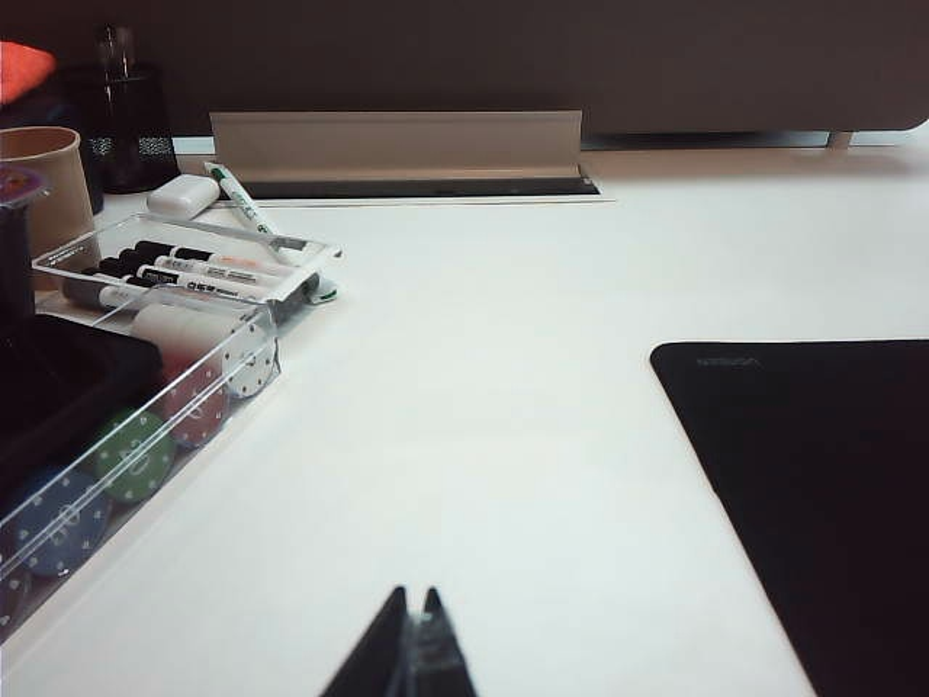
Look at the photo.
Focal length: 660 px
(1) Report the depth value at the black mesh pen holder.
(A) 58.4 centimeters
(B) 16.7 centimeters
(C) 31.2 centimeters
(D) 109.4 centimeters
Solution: A
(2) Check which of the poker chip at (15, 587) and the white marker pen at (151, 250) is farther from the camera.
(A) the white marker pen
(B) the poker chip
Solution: A
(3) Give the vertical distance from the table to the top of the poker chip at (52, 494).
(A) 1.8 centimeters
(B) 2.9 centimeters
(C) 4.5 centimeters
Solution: C
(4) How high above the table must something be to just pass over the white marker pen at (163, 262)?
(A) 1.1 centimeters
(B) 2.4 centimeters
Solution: B
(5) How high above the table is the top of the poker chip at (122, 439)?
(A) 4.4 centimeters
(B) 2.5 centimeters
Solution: A
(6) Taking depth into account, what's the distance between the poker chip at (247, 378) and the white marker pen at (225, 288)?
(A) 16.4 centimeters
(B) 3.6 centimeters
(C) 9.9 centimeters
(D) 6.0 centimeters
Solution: C
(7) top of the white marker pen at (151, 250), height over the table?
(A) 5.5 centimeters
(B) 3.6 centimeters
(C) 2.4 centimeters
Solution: C
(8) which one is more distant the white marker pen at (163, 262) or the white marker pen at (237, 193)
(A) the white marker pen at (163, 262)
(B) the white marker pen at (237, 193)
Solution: B
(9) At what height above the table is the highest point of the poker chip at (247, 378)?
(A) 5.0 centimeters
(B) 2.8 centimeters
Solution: B
